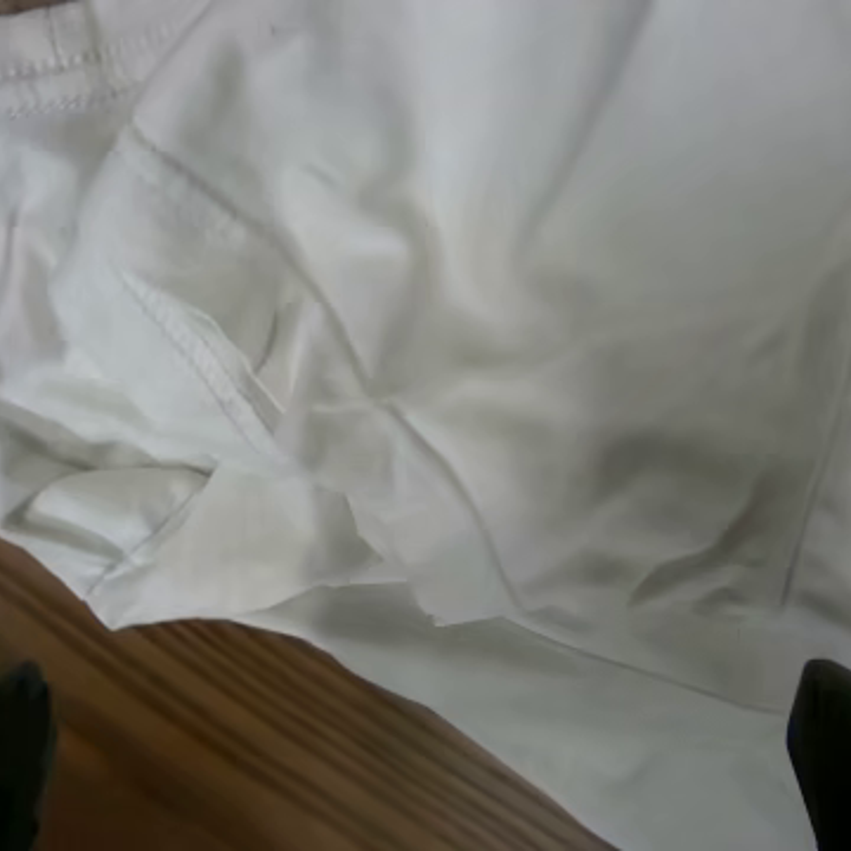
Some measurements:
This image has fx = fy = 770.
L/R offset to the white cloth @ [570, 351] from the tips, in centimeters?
3.3 right
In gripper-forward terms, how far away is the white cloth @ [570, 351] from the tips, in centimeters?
9.4
